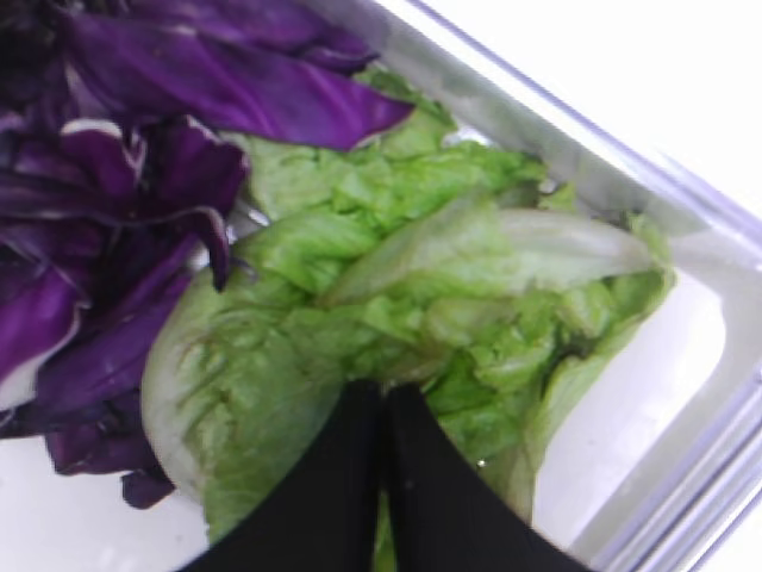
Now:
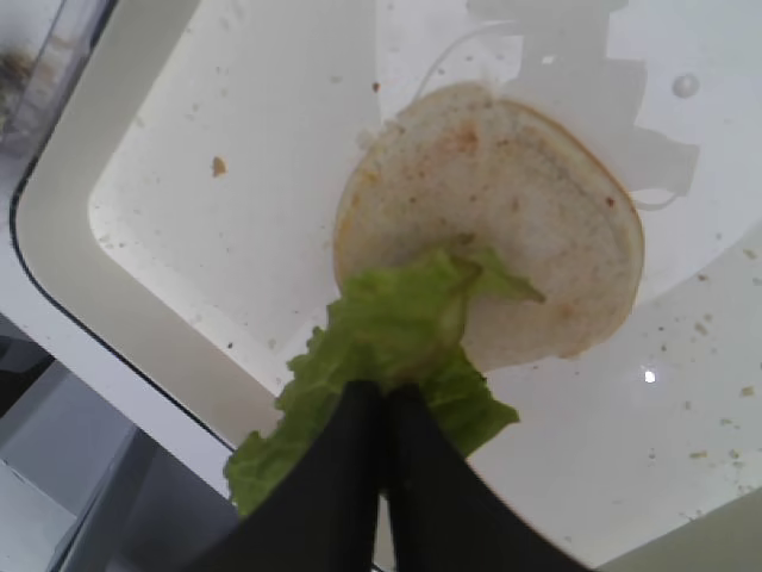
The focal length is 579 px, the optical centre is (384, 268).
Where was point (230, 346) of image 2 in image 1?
out of view
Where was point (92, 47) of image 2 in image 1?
out of view
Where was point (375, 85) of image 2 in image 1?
out of view
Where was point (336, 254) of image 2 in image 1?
out of view
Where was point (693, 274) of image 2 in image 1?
out of view
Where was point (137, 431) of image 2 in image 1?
out of view
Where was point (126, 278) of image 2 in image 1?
out of view
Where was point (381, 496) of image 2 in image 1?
on the gripper
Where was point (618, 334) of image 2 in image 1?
out of view
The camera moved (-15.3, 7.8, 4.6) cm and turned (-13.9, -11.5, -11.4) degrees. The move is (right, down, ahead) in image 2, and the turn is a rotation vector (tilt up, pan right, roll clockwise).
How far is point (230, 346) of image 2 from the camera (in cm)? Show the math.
In image 1: out of view, so can't triangulate
Estimated depth ≈ 22.3 cm
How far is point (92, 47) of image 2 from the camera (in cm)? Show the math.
In image 1: out of view, so can't triangulate
Estimated depth ≈ 16.3 cm
